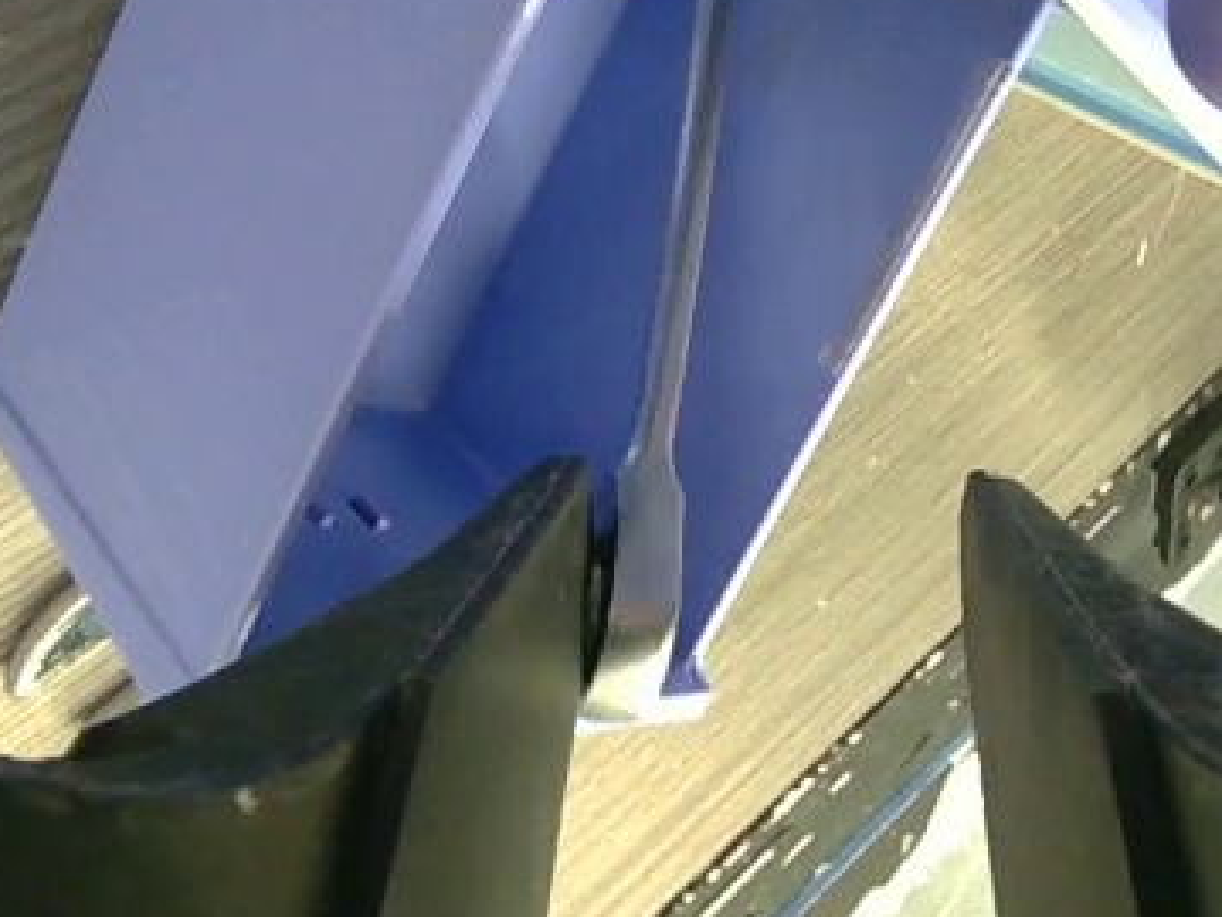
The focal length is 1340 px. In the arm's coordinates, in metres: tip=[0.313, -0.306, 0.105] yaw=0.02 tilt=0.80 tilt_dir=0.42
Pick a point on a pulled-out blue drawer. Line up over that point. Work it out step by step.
Pulled-out blue drawer: pixel (334, 280)
Spot straight below the gripper: (384, 212)
Offset right in the image ~ -0.035 m
Offset up in the image ~ 0.032 m, after correcting for the viewing angle (in raw pixels, the point is below the landing spot)
Image right, in the arm's axes = (cos(yaw), sin(yaw)) = (cos(0.02), sin(0.02)) = (1.000, 0.020)
Image up, in the arm's axes = (-sin(yaw), cos(yaw)) = (-0.020, 1.000)
Move = offset right * image right + offset up * image up = -0.035 * (1.000, 0.020) + 0.032 * (-0.020, 1.000) = (-0.036, 0.031) m
Target = tip + move = (0.313, -0.306) + (-0.036, 0.031) = (0.277, -0.275) m
Distance to move = sqrt((-0.036)**2 + 0.031**2) = 0.048 m
Lined up to begin with (within 0.02 m)? 0.048 >= 0.02, so no
